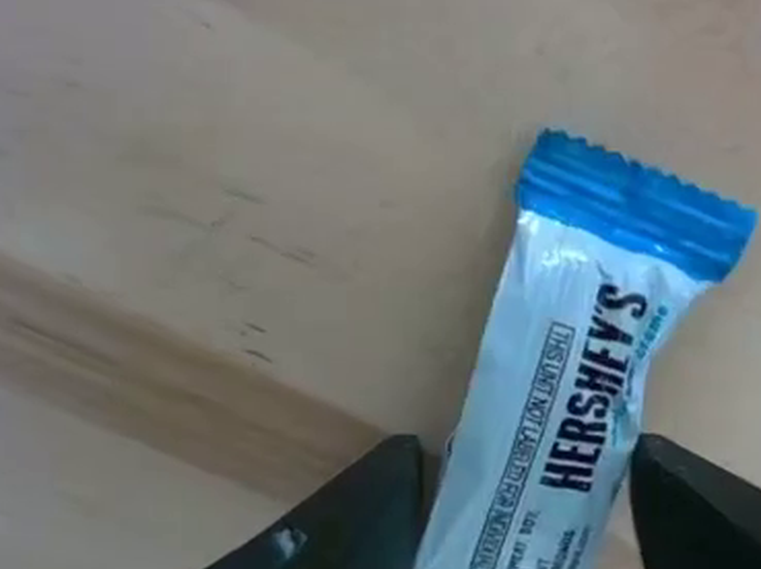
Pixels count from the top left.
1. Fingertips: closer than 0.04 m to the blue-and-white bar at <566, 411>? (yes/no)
yes
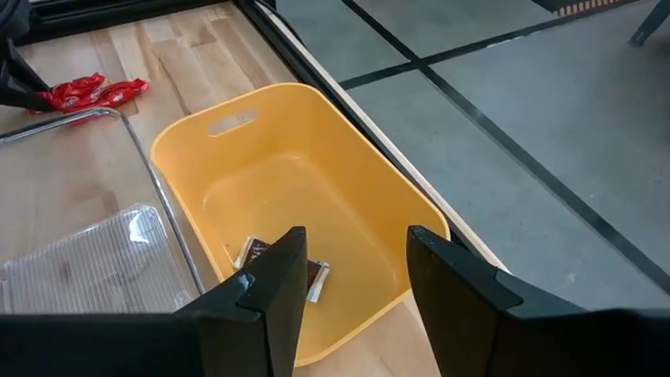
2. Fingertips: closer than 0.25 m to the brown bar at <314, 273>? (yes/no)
yes
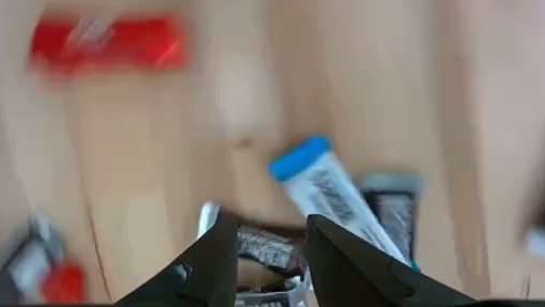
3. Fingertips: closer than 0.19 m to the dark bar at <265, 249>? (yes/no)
yes
